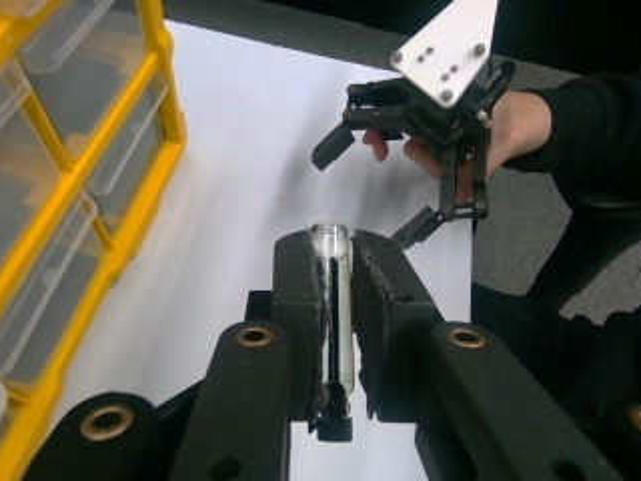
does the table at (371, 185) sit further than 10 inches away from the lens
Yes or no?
yes
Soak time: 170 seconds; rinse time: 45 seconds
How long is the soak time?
170 seconds
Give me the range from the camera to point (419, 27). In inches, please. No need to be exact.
57 inches
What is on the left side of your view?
It is a storage organizer with a yellow frame and clear drawers.
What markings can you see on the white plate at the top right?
It has several round screw heads or holes on it.
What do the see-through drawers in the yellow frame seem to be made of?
Clear plastic
